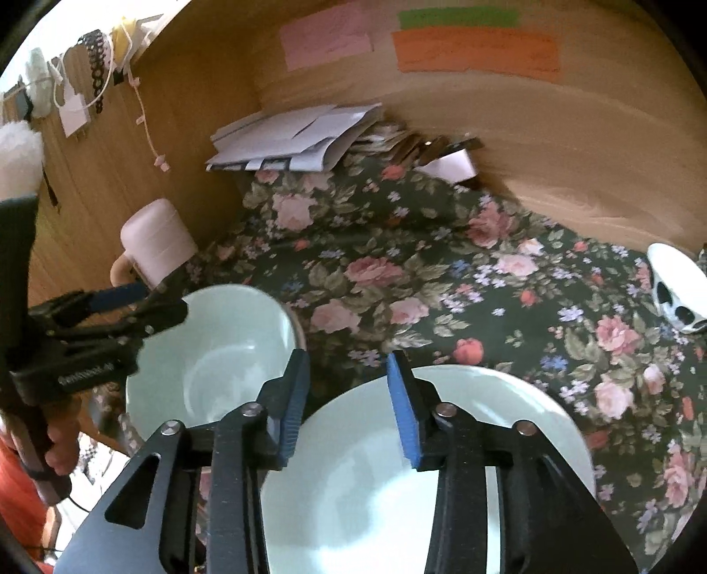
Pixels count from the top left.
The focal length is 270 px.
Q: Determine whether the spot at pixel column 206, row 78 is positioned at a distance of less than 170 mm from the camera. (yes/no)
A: No
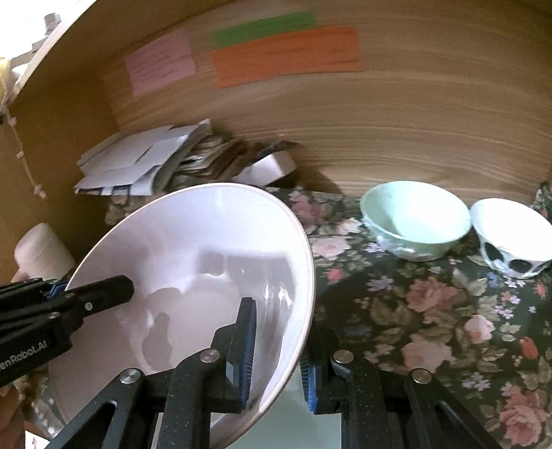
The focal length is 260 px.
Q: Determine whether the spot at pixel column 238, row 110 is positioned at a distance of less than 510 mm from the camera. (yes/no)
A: Yes
